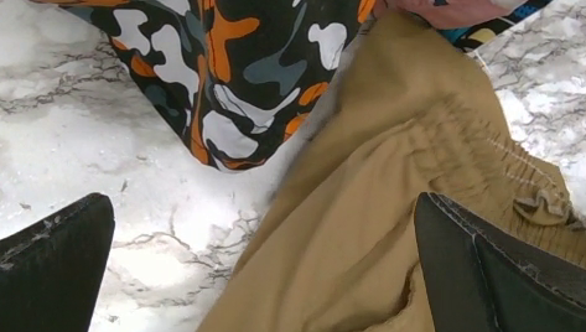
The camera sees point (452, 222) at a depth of 12.0 centimetres.
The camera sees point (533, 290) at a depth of 8.2 centimetres.
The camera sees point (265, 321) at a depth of 28.8 centimetres.
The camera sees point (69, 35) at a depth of 33.6 centimetres.
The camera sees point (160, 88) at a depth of 30.9 centimetres.
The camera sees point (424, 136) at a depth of 33.9 centimetres.
